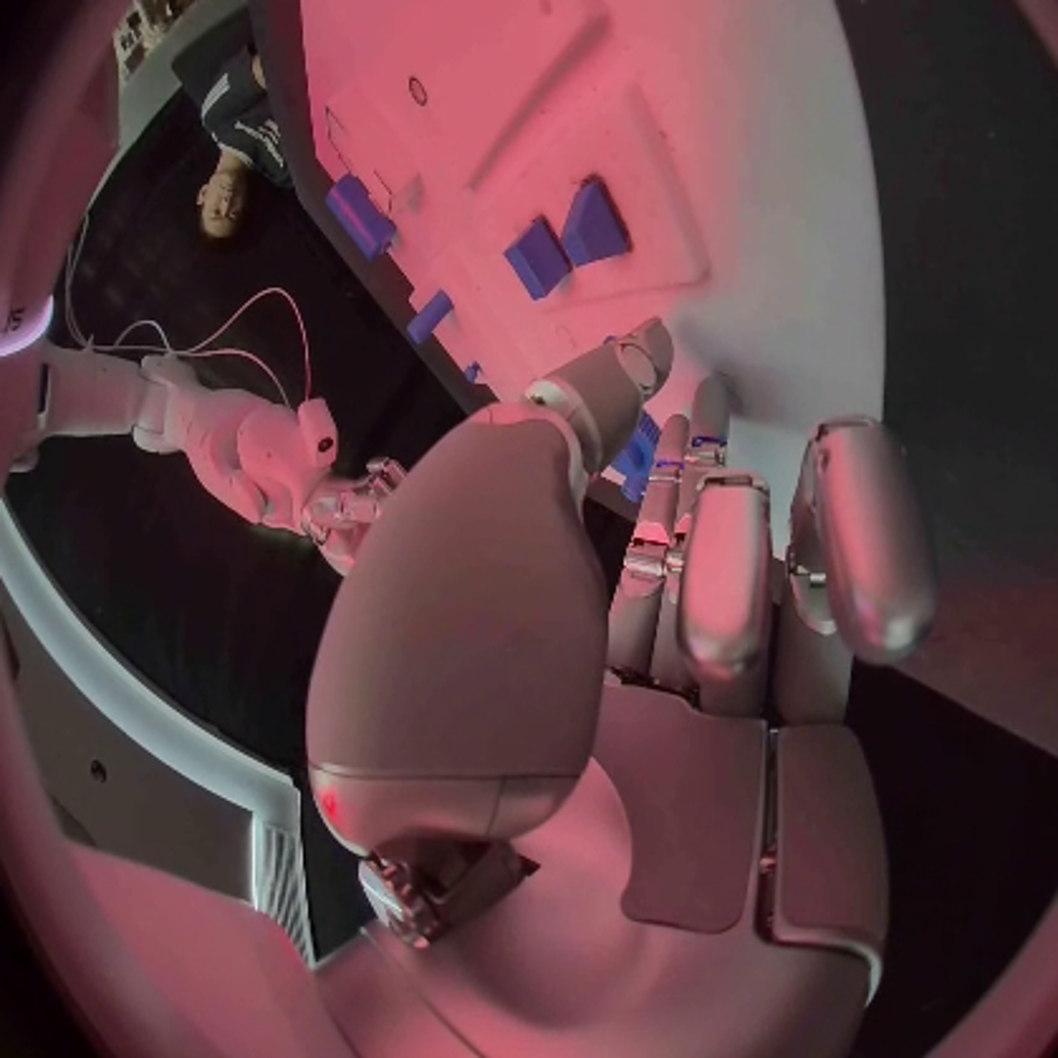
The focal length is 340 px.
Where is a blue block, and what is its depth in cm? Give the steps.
Location: (539, 256)
Opposite edges: (523, 233), (555, 287)
Span in the image = sqrt((555 - 523)^2 + (287 - 233)^2) = 63 px
Physical span: about 2.2 cm
Depth = focal length * physical span / span in the image = 340 * 2.2 / 63 = 11.9 cm
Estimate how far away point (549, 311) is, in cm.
18.6
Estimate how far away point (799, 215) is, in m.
0.068
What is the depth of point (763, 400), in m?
0.124
